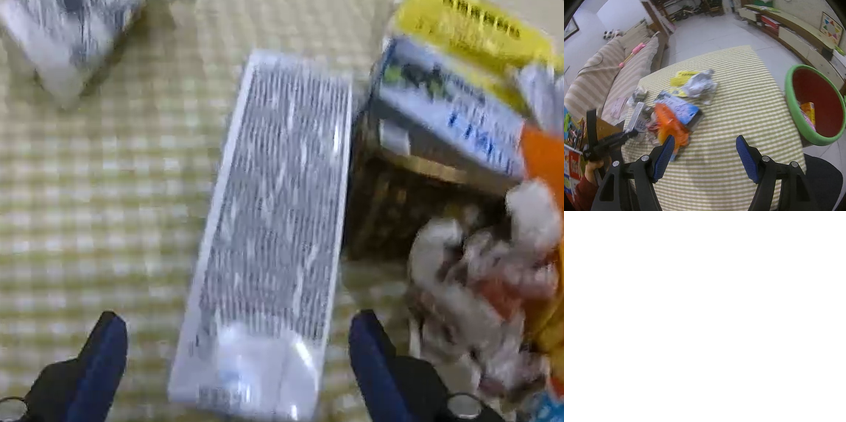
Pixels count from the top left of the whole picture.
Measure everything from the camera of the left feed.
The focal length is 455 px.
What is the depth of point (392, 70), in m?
0.18
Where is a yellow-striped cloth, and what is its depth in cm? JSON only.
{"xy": [67, 214], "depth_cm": 16.1}
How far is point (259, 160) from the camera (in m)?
0.13
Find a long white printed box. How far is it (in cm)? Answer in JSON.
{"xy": [272, 236], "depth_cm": 11.8}
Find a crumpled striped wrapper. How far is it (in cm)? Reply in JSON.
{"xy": [81, 14], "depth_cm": 16.0}
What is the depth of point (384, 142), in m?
0.15
